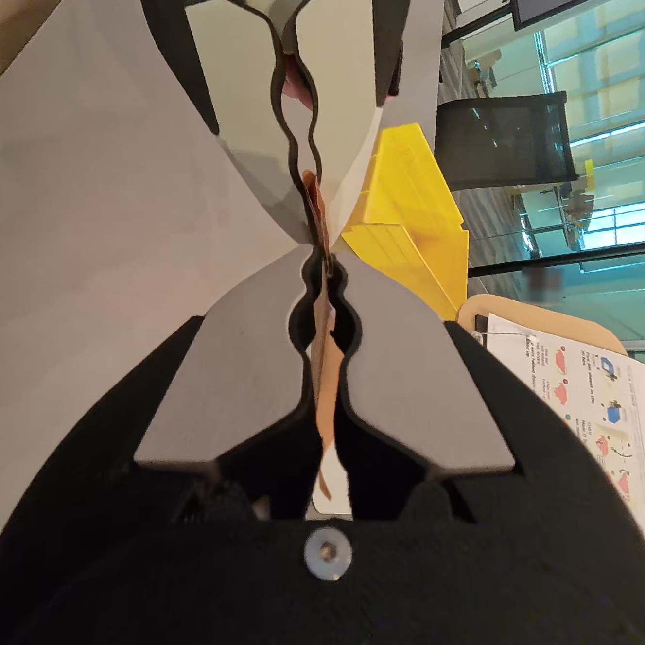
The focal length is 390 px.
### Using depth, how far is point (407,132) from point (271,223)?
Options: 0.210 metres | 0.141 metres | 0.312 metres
0.312 metres

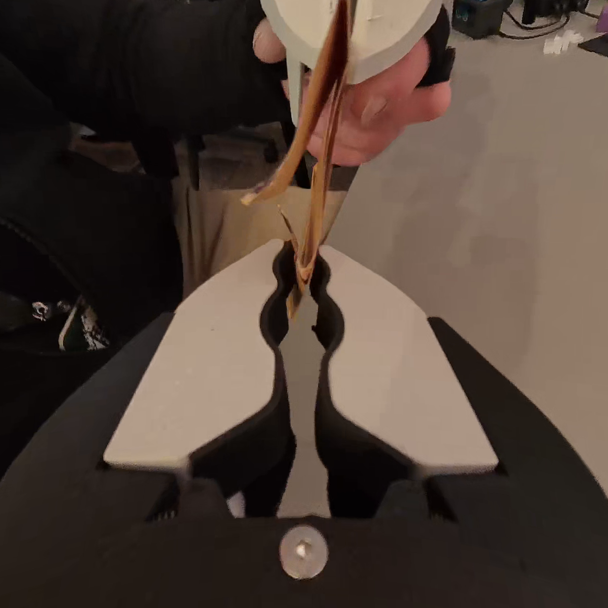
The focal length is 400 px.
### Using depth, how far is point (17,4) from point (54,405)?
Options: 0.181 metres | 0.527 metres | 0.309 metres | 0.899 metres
0.309 metres

